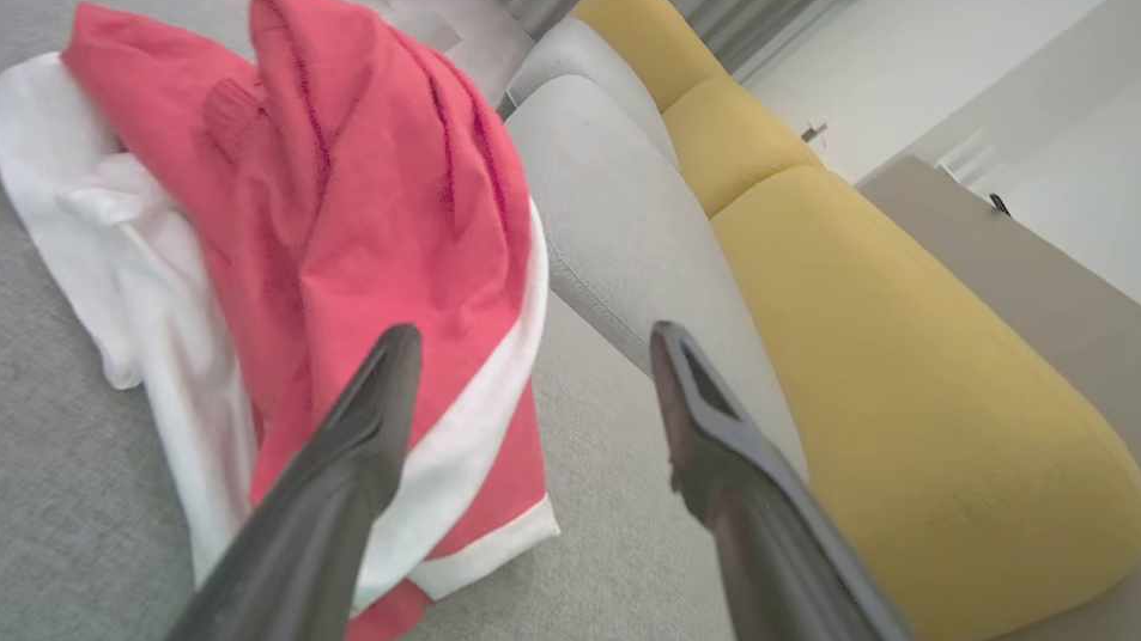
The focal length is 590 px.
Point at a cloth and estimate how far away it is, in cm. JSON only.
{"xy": [326, 151], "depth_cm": 16.1}
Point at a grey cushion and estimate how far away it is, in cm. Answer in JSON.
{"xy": [641, 270], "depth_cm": 70.8}
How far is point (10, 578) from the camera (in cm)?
12.4
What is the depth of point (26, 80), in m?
0.181
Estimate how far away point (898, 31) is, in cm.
224.9
